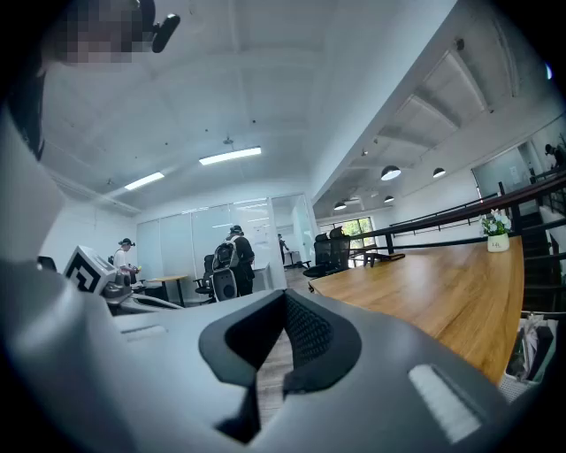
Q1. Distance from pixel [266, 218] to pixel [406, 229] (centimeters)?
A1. 298.0

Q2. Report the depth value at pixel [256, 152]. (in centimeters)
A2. 237.9

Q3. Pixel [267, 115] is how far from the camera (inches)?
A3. 95.2

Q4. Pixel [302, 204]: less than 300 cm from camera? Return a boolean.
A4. False

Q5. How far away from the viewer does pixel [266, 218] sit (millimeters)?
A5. 3503

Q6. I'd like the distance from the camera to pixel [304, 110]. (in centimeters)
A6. 238.8

